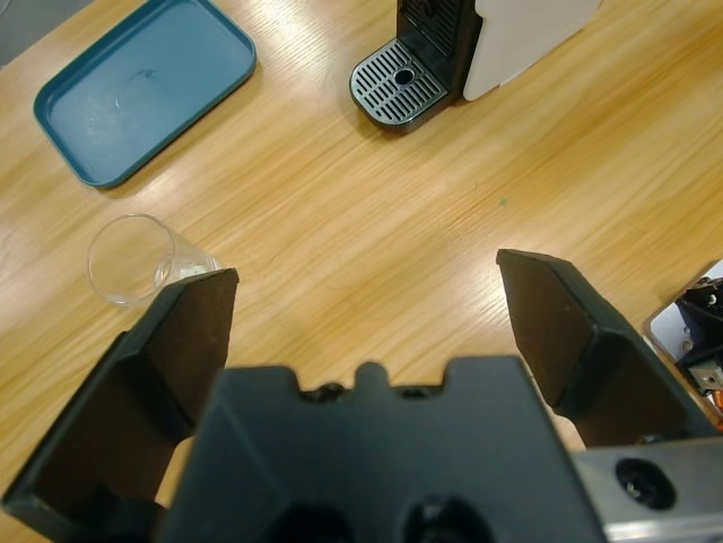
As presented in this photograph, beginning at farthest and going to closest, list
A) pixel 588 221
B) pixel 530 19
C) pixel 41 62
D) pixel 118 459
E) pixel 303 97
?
pixel 41 62, pixel 303 97, pixel 588 221, pixel 530 19, pixel 118 459

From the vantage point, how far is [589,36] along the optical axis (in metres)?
0.360

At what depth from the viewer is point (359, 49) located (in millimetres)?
372

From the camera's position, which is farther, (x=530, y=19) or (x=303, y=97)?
(x=303, y=97)

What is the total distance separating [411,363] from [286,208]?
0.201 metres

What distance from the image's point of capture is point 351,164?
1.151 ft

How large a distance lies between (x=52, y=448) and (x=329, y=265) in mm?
286

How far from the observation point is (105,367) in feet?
0.226

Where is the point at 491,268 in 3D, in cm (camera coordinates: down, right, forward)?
(-2.4, 12.0, 32.6)

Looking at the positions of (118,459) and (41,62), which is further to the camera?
(41,62)

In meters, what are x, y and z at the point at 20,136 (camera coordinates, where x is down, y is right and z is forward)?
(-0.184, -0.409, 0.377)

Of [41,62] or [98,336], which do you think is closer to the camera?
[98,336]

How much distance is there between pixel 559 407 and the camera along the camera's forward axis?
3.46 inches

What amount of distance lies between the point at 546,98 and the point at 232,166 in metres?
0.339

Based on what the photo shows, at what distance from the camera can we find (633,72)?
351mm

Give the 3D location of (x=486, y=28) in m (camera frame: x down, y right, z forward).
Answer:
(-0.209, 0.093, 0.263)

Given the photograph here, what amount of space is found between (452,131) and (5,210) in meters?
0.503

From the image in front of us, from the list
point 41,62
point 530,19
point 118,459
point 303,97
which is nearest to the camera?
point 118,459

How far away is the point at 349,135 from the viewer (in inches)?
14.02

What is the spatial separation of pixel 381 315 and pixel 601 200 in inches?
9.67

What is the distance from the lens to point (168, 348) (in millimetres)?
81

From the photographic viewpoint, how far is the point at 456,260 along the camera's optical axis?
0.329 metres

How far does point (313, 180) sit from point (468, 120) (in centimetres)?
17.4
